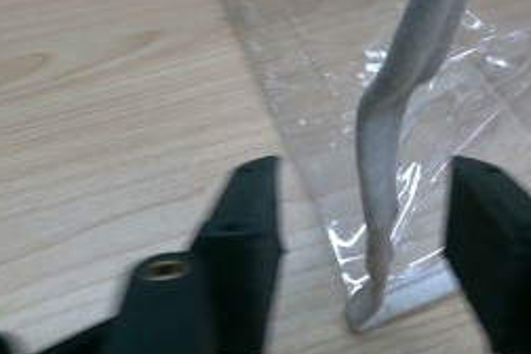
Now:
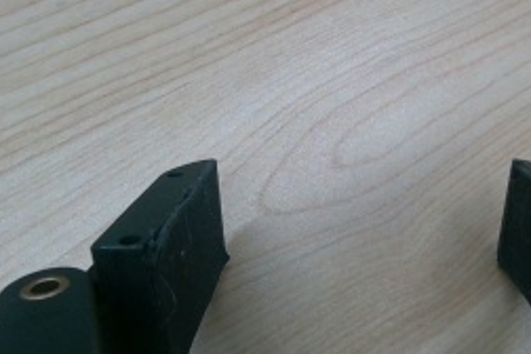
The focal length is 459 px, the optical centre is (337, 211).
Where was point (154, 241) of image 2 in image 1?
on the gripper
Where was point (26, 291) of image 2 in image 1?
on the gripper
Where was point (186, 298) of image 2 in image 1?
on the gripper
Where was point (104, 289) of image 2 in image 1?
on the gripper
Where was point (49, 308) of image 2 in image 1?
on the gripper
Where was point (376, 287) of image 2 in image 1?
out of view
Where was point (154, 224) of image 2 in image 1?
on the gripper
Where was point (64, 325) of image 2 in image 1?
on the gripper
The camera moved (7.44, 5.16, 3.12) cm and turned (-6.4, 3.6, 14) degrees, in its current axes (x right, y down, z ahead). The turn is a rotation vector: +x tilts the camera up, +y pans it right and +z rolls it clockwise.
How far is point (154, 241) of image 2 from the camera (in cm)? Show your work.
Match in image 1: it moves with the camera, so can't triangulate
Depth by eye: about 6.6 cm
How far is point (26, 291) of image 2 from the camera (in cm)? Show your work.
Match in image 1: it moves with the camera, so can't triangulate
Depth by eye: about 6.4 cm
